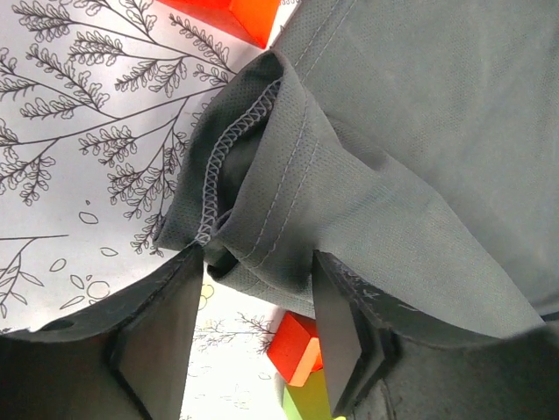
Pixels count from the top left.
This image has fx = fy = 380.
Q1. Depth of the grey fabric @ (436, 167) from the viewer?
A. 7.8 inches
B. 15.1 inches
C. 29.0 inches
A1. A

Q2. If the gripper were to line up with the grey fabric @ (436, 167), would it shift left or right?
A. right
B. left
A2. A

